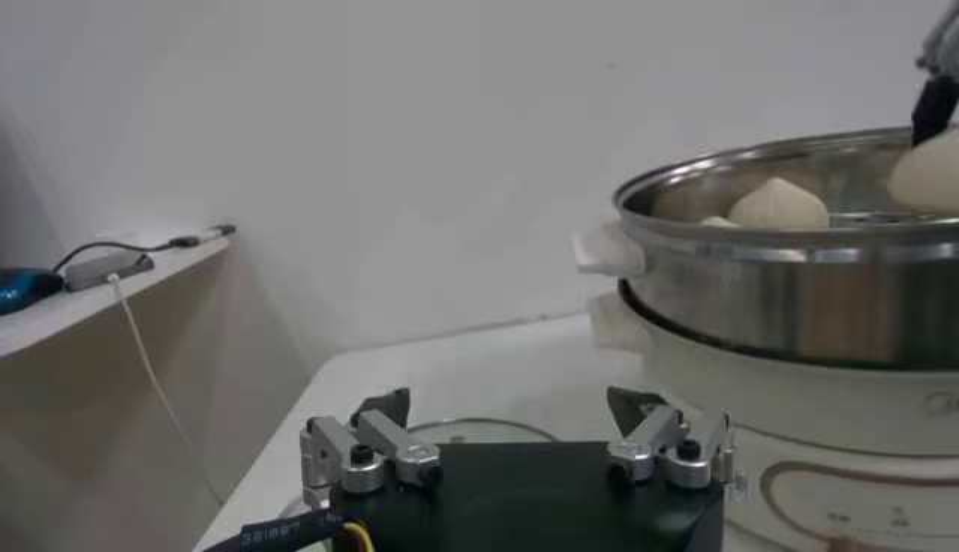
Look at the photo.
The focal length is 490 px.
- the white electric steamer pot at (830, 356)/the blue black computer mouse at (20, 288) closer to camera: white electric steamer pot
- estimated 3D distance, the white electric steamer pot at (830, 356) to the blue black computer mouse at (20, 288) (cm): 67.9
